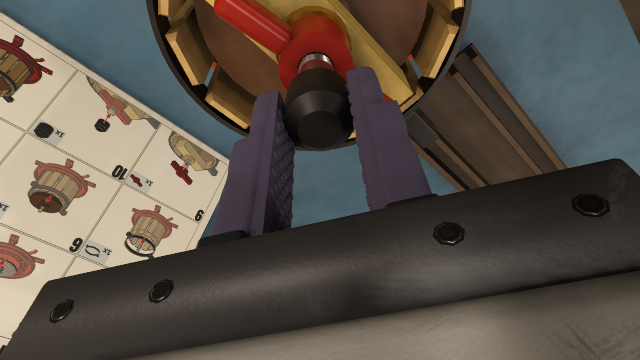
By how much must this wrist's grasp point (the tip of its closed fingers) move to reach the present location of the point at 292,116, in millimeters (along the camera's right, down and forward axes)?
(-9, 8, -17)

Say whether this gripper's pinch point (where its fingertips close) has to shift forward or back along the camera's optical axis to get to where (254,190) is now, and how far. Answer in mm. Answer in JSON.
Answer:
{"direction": "back", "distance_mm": 48}

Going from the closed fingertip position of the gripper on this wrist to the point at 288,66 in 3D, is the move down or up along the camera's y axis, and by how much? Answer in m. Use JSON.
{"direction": "up", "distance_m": 0.020}

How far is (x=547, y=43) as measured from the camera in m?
0.43

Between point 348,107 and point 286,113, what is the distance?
0.02m

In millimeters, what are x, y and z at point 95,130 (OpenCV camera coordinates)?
(-249, -55, 419)

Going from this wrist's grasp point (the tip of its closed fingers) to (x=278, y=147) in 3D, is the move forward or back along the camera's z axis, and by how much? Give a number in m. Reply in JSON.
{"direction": "back", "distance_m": 0.027}

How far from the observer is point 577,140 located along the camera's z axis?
0.52 metres

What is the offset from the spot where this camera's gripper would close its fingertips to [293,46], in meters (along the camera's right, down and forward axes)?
(-0.011, -0.027, 0.014)

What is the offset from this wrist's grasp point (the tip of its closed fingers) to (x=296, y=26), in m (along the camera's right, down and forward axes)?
(-0.010, -0.039, 0.022)

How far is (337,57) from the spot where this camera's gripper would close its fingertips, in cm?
3.1

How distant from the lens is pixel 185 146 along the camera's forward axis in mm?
479

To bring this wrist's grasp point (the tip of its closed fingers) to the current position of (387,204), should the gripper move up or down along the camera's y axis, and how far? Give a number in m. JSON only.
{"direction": "down", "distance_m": 0.036}

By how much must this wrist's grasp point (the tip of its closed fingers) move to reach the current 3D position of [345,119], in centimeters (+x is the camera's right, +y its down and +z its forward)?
(0.9, 0.9, -1.6)

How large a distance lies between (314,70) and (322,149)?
3.0 centimetres

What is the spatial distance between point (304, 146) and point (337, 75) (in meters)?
0.03

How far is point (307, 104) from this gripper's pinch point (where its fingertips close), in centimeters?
2.1

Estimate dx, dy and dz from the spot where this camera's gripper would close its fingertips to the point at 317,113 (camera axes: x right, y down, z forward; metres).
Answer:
(0.000, 0.008, -0.020)

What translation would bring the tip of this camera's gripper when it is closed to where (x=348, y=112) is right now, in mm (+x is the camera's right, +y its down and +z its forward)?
(11, 7, -16)

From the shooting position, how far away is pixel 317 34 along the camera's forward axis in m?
0.16
